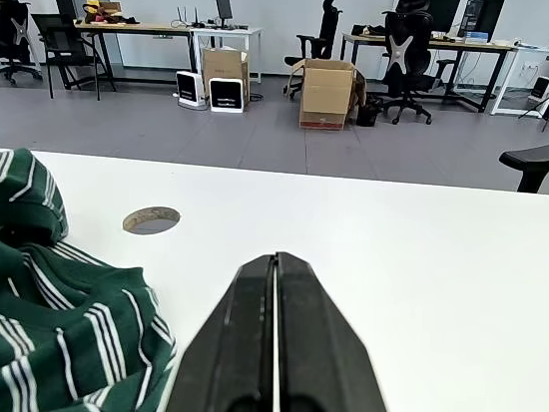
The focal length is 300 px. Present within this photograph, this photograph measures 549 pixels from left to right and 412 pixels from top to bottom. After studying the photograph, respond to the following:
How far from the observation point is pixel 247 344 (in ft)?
0.197

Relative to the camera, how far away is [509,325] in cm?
22.6

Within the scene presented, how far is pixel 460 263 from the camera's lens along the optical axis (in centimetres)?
28.2

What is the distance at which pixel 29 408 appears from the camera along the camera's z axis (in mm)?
151

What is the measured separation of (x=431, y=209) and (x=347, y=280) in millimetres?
172

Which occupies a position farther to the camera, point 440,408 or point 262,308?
point 440,408

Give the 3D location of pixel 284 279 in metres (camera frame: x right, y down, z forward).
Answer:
(0.003, 0.018, 0.074)

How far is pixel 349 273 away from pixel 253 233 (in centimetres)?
10.6

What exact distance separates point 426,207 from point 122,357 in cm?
34.2

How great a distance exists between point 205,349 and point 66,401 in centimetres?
15.3

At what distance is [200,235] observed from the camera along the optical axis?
30.6cm

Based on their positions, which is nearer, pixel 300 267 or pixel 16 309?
pixel 300 267

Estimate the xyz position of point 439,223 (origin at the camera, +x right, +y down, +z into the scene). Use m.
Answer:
(0.188, 0.021, 0.337)

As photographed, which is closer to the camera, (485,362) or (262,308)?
(262,308)

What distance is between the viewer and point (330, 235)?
0.312 m

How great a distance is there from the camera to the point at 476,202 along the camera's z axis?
377 millimetres

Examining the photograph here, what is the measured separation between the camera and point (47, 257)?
0.790 ft

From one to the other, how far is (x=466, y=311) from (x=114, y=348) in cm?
25.6

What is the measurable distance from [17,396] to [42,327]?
0.050 m

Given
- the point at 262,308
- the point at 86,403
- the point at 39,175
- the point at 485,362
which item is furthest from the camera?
the point at 39,175

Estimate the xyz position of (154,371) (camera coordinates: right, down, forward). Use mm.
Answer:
(-68, 94, 170)

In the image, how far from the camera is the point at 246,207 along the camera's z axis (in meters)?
0.351

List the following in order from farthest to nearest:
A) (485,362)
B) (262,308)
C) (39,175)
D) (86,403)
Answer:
(39,175) > (485,362) > (86,403) > (262,308)
